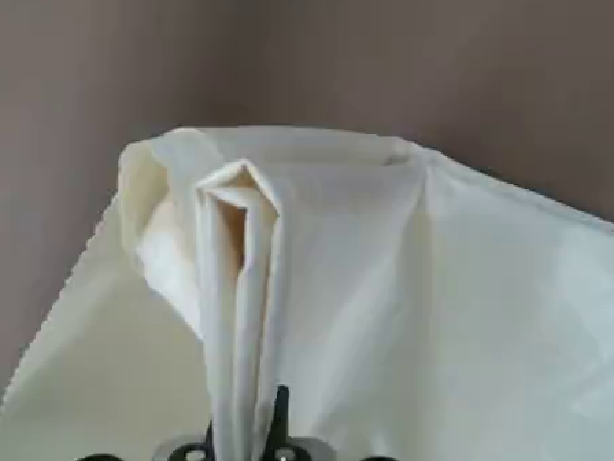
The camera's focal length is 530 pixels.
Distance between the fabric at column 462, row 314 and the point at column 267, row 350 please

16.5 centimeters

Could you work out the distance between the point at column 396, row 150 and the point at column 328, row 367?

11.7 centimeters

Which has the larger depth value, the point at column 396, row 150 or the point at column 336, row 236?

the point at column 396, row 150

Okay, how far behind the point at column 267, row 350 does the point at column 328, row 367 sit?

10.6 centimeters

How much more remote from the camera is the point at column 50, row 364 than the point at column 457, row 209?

6.4 centimeters

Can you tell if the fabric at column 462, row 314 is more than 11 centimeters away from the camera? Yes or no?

yes

